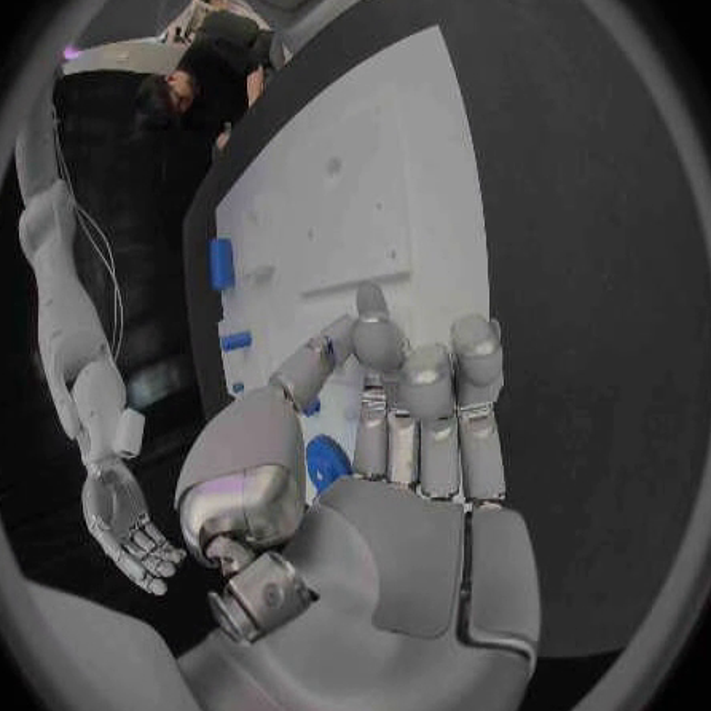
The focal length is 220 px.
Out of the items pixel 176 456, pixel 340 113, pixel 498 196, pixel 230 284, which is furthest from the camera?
pixel 176 456

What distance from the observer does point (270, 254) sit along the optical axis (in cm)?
21.7

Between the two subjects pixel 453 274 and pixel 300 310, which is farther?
pixel 300 310

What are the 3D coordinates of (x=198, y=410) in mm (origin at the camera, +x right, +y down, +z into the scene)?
(-819, 234, 921)

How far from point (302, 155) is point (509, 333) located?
0.213 meters

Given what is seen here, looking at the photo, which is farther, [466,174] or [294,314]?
[294,314]

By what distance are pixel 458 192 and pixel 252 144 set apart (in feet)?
0.934

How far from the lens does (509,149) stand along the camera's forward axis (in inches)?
3.49

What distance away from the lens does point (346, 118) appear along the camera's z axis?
13.5cm

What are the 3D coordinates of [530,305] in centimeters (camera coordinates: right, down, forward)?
(10.7, -2.4, 10.4)

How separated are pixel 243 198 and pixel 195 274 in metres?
0.315

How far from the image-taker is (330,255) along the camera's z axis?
16.8 cm

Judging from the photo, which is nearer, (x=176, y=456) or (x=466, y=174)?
(x=466, y=174)

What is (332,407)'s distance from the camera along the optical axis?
7.93 inches

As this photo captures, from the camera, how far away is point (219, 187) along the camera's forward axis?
0.982ft

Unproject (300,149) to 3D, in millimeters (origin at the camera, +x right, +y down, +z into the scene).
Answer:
(-53, -163, 168)

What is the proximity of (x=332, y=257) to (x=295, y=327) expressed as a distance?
2.96 inches

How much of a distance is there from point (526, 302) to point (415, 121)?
0.407 feet

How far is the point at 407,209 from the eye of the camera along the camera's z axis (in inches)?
5.25

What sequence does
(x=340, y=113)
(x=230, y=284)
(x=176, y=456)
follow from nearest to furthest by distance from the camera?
(x=340, y=113), (x=230, y=284), (x=176, y=456)

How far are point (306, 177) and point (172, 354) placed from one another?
1.012m

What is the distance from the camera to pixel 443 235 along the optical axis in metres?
0.124

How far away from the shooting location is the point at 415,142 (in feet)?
0.390
